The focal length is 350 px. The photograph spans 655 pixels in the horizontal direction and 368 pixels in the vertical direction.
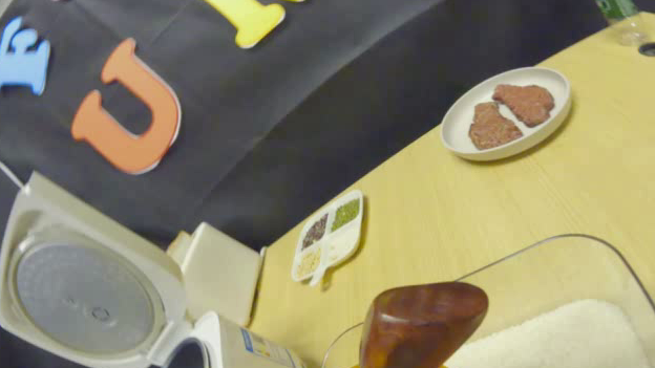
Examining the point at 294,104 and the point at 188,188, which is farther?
the point at 188,188

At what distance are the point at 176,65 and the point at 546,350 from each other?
0.806 meters

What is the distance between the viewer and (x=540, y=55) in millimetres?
539

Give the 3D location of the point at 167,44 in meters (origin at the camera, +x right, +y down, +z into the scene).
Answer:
(-0.363, -0.355, 0.623)

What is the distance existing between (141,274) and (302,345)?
0.250 m

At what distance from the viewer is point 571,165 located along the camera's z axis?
295 mm

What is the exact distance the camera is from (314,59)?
24.53 inches

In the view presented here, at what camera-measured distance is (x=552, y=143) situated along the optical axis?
0.339 metres

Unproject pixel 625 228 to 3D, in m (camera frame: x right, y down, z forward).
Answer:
(0.248, 0.032, 0.201)

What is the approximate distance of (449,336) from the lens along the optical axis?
0.069 meters

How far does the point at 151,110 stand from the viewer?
69.2cm

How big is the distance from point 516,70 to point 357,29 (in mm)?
303

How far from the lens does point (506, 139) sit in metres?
0.394

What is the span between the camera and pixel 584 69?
1.225ft

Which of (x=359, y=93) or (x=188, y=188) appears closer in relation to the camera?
(x=359, y=93)

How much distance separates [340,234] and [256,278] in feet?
0.782

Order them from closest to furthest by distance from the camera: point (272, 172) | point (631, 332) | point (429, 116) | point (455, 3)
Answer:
point (631, 332) → point (455, 3) → point (429, 116) → point (272, 172)

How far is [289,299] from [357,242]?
173mm

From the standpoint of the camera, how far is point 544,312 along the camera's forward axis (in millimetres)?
207

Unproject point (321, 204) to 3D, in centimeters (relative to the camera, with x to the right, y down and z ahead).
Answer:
(-1.3, 5.3, 76.4)

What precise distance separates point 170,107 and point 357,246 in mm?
543

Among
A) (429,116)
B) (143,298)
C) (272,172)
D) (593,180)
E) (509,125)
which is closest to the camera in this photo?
(593,180)

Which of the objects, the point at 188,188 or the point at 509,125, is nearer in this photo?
the point at 509,125
